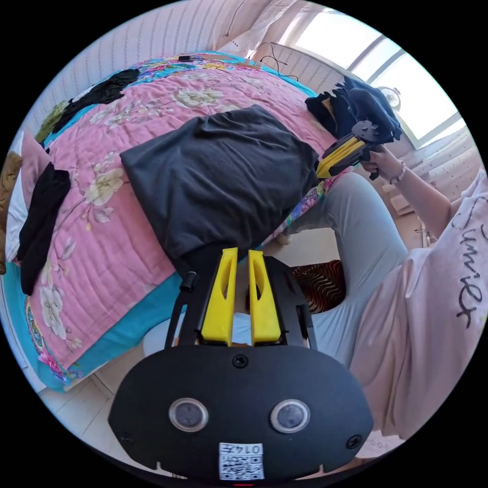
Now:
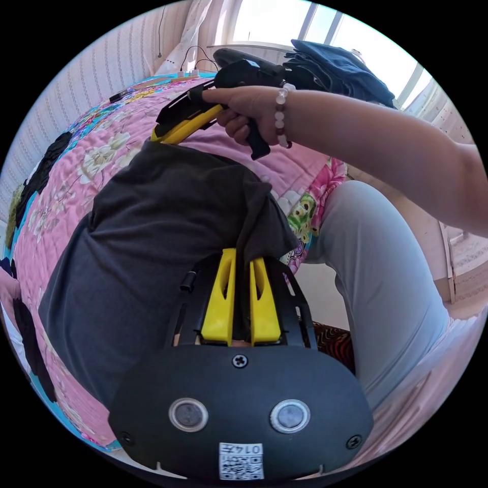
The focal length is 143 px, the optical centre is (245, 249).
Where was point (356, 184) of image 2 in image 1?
[357, 176]
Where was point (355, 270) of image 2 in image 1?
[345, 214]
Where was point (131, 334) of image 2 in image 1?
[236, 179]
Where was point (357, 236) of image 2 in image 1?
[348, 197]
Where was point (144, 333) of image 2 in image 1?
[244, 181]
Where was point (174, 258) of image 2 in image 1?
[269, 159]
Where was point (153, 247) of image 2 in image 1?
[259, 150]
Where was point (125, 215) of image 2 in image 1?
[243, 133]
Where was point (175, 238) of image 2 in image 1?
[270, 152]
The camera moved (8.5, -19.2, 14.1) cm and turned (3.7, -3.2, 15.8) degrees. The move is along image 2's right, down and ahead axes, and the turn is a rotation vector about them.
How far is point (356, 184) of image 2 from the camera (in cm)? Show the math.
In image 1: (357, 176)
Lens distortion: too large to triangulate
Estimated depth ≈ 22.0 cm
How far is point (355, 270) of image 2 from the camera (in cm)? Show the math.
In image 1: (345, 214)
Lens distortion: too large to triangulate
Estimated depth ≈ 19.9 cm
